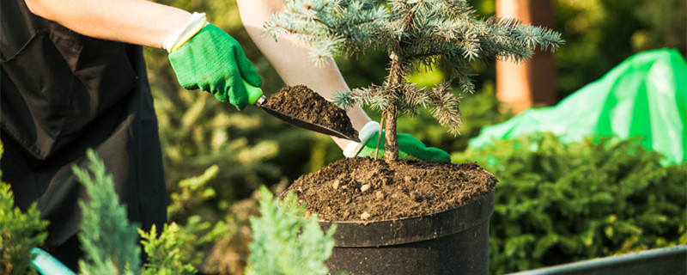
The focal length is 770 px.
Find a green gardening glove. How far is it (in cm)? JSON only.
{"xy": [404, 147], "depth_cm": 133.7}
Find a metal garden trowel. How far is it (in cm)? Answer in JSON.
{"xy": [289, 119], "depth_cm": 121.9}
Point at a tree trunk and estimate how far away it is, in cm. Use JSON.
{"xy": [392, 109], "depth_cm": 123.5}
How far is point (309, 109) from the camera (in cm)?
120.2
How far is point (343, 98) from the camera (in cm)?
119.5
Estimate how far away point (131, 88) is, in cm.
157.9
